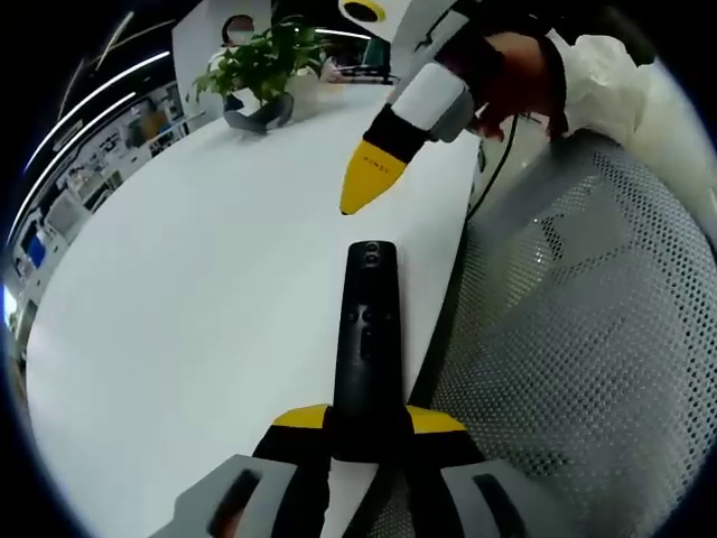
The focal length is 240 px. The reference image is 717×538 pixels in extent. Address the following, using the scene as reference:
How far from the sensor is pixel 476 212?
0.706ft

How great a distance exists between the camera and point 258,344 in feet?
0.485

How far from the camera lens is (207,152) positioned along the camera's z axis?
39.6cm

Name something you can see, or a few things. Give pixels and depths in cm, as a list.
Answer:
- tabletop (201,304): 16.5 cm
- remote (366,342): 12.6 cm

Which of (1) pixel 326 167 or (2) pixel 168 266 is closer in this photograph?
(2) pixel 168 266

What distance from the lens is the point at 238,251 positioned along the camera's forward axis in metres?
0.199

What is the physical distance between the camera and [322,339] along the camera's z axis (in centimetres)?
15.2

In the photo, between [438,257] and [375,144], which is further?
[438,257]

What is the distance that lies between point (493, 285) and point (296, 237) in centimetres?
17.3

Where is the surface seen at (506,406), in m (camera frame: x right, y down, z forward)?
(0.076, 0.066, 0.104)

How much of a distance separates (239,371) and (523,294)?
195 millimetres

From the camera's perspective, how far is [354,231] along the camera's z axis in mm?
212

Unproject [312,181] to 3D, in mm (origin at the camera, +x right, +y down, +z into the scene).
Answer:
(-73, -133, 269)

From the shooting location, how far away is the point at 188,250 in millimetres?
203

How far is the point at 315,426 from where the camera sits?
0.265 ft

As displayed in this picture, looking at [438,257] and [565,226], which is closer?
[565,226]

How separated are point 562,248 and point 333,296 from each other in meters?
0.164

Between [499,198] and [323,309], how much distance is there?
18.7 cm
